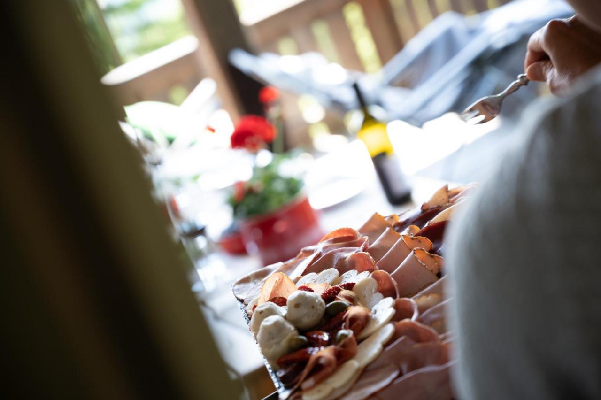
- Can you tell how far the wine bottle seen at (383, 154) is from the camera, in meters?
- about 2.104 m
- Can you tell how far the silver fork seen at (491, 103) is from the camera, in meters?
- about 1.227 m
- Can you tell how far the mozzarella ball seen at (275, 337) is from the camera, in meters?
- about 0.974 m
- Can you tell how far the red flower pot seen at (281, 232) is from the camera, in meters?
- about 2.037 m
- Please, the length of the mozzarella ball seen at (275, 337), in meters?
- about 0.050 m
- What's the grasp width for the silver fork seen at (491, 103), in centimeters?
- about 2.8 cm
